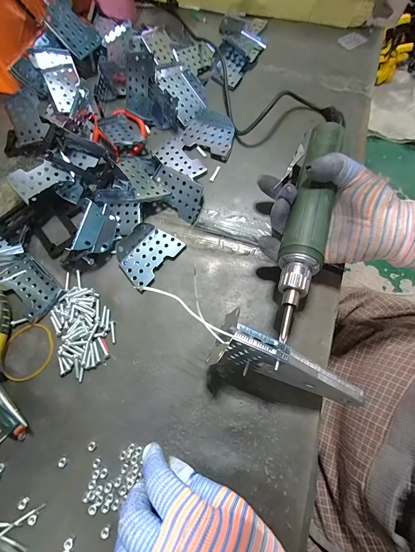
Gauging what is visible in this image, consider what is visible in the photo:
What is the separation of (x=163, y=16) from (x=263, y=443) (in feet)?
2.04

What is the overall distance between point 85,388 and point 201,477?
0.434 feet

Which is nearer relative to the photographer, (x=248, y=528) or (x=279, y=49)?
(x=248, y=528)

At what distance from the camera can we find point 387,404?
0.30 m

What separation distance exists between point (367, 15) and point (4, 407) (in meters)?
0.70

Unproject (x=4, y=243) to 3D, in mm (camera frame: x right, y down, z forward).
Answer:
(-229, -36, 312)

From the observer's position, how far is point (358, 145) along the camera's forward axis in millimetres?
365

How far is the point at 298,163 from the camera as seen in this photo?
0.983 feet

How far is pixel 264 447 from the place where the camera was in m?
0.25

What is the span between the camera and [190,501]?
0.19 m

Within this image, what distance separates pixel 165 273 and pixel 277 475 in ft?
0.71

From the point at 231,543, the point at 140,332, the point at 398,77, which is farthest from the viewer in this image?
the point at 398,77

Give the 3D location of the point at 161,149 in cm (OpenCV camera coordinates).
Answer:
(-6.1, -16.6, 36.2)

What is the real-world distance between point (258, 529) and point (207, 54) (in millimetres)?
561

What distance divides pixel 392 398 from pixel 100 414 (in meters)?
0.30

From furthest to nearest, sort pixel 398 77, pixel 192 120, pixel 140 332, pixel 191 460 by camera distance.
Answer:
pixel 398 77 → pixel 192 120 → pixel 140 332 → pixel 191 460

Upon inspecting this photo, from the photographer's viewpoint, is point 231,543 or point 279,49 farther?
point 279,49

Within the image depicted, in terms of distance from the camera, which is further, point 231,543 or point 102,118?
point 102,118

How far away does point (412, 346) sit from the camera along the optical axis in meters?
0.33

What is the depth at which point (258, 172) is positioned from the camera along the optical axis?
0.35m

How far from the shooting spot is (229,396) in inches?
10.35

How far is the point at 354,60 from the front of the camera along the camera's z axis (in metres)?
0.42

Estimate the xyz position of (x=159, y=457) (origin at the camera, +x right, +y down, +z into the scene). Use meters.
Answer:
(-0.038, 0.143, 0.217)
